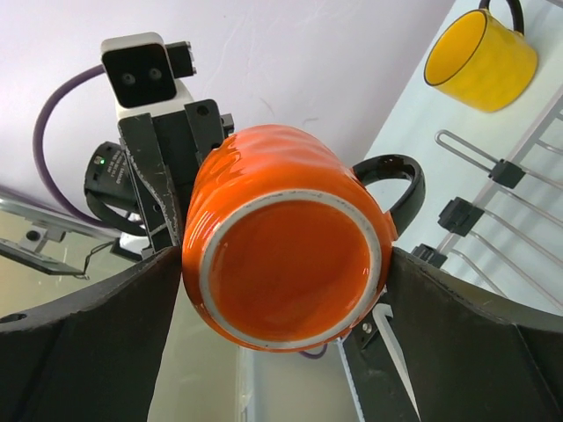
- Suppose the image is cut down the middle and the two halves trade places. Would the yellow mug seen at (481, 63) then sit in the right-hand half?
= no
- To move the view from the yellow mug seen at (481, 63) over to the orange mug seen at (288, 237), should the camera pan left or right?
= left
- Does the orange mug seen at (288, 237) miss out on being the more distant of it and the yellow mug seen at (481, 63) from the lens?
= yes
